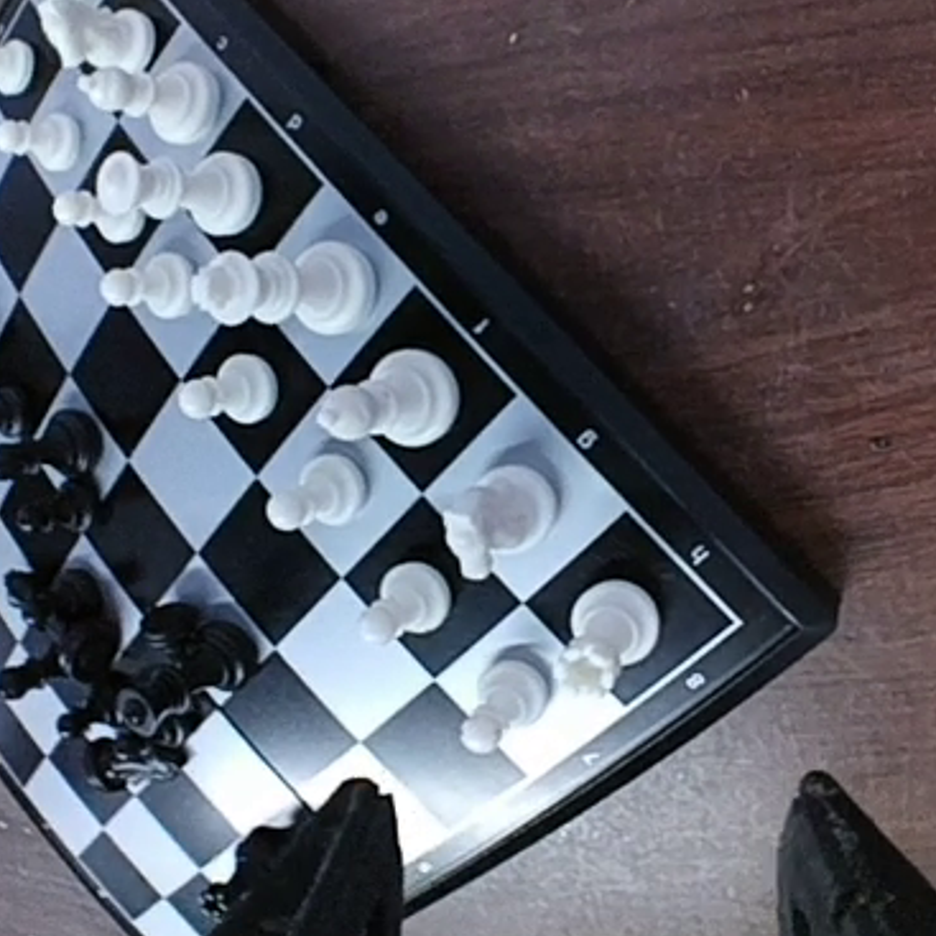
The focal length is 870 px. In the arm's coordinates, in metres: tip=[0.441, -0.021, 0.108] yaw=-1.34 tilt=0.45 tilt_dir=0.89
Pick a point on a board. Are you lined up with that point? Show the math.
Board: pixel (335, 707)
Going straight down, the gripper lands at: (696, 603)
Gap right in the picture: about -0.088 m
Gap up in the picture: about -0.037 m
Picture right, in the arm's axes = (cos(yaw), sin(yaw)) = (cos(-1.34), sin(-1.34)) = (0.229, -0.973)
Picture up, in the arm's axes = (-sin(yaw), cos(yaw)) = (0.973, 0.229)
Move = gap right * picture right + gap up * picture up = -0.088 * (0.229, -0.973) + (-0.037) * (0.973, 0.229) = (-0.056, 0.077) m
New position = tip + move = (0.441, -0.021) + (-0.056, 0.077) = (0.385, 0.056) m
Length of the move = sqrt((-0.056)^2 + 0.077^2) = 0.095 m
Lined up (within 0.02 m)? 0.095 >= 0.02, so no
